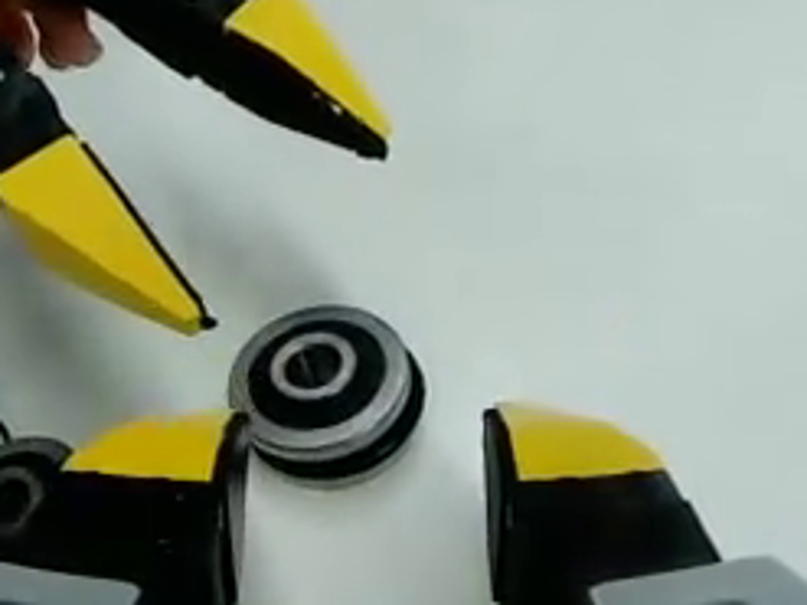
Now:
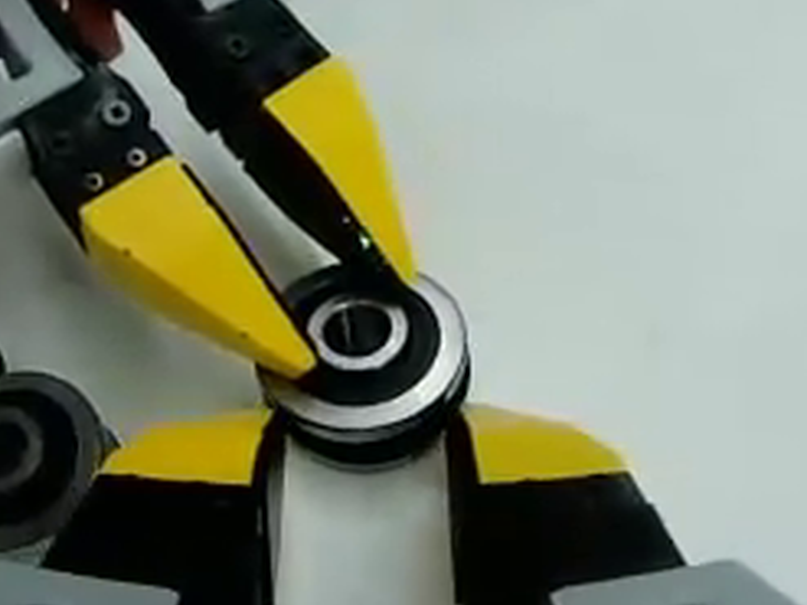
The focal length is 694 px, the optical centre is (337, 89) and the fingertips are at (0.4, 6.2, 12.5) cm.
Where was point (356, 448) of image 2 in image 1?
[311, 466]
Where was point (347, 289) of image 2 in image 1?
[306, 330]
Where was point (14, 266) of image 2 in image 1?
[3, 341]
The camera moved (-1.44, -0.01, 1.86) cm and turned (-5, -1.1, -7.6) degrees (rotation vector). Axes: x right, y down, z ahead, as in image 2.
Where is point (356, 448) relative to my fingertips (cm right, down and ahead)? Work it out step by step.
Match in image 1: (311, 466)
Lens distortion: too large to triangulate
Depth by eye ≈ 11.4 cm
Right of the camera ≈ 0.3 cm
Down from the camera ≈ 6.5 cm
Offset = (right, down, depth) − fingertips = (0.3, 6.5, 11.4) − (0.4, 6.2, 12.5) = (-0.1, 0.3, -1.1) cm
Is that point where the fingertips would close? yes
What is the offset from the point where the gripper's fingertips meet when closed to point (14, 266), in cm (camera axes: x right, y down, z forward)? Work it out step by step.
Match in image 1: (3, 341)
Lens distortion: too large to triangulate
Depth by eye ≈ 17.2 cm
Right of the camera ≈ -8.9 cm
Down from the camera ≈ 4.9 cm
Offset = (right, down, depth) − fingertips = (-8.9, 4.9, 17.2) − (0.4, 6.2, 12.5) = (-9.3, -1.3, 4.7) cm
Is that point where the fingertips would close? no
